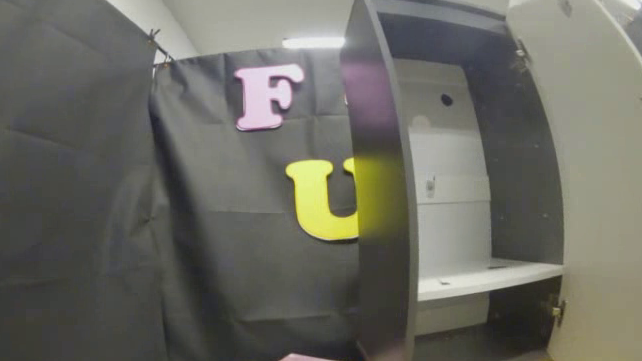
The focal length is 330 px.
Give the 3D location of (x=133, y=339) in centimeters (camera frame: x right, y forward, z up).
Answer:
(-56.8, 76.0, -57.1)

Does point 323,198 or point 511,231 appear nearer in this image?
point 511,231

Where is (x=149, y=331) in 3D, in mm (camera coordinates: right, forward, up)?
(-551, 839, -573)

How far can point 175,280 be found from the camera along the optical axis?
97.6 centimetres

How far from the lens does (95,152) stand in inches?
31.42

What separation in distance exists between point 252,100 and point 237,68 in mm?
228

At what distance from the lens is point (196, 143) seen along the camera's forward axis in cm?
118.9

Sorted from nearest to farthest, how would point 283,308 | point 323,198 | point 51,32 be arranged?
1. point 51,32
2. point 283,308
3. point 323,198

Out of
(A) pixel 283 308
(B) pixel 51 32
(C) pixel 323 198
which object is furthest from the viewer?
(C) pixel 323 198

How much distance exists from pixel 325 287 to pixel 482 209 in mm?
590

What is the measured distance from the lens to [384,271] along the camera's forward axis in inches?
23.21

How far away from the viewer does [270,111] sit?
1309 millimetres

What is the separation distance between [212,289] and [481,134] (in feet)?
3.433

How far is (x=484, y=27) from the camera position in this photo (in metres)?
0.634

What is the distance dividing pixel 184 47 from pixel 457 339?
126.83 inches

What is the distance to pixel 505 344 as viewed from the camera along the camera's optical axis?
0.569 m

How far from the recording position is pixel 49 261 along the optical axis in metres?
0.533

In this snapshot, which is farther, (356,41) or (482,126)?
(482,126)

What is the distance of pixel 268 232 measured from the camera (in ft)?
3.593

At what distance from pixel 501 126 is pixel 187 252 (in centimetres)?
110.0

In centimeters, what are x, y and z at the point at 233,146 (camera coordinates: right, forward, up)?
(-33.9, 121.6, 15.6)

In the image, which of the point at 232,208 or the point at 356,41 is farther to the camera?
the point at 232,208

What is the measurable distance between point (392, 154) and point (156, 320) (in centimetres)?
96.5
